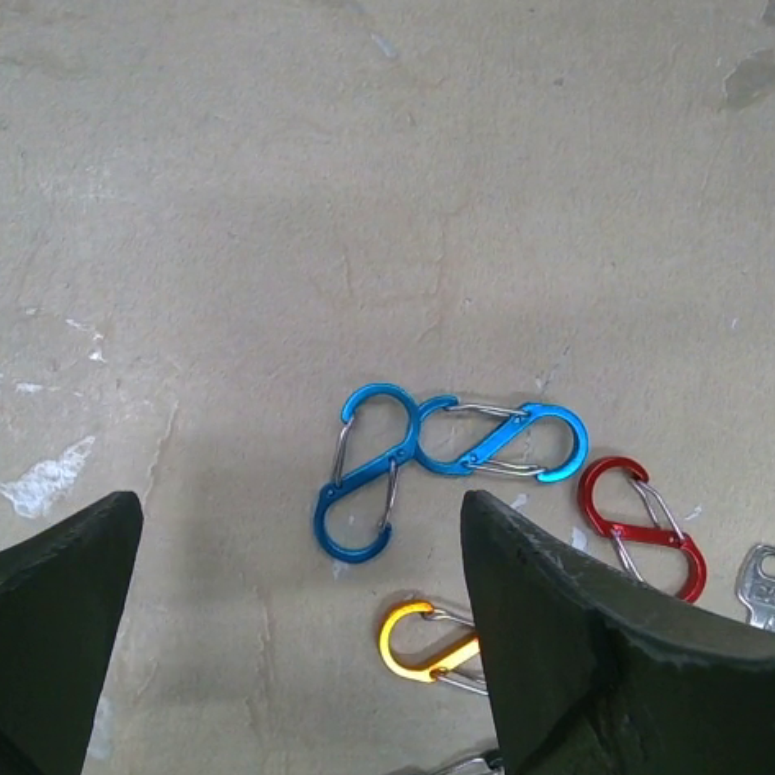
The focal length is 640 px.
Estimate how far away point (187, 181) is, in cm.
18.2
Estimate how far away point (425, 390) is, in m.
0.19
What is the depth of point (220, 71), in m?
0.18
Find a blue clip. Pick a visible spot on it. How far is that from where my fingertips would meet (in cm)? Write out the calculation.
Where the fingertips would meet: at (299, 506), depth ≈ 14.8 cm
Blue clip: at (343, 484), depth ≈ 18.0 cm
Forward = object depth − fingertip depth = 18.0 − 14.8 = 3.2 cm
Right of the fingertips ≈ 1.1 cm
Down from the fingertips ≈ -0.1 cm
Distance = √(forward² + right² + down²) = √(3.2² + 1.1² + (-0.1)²) = 3.4 cm
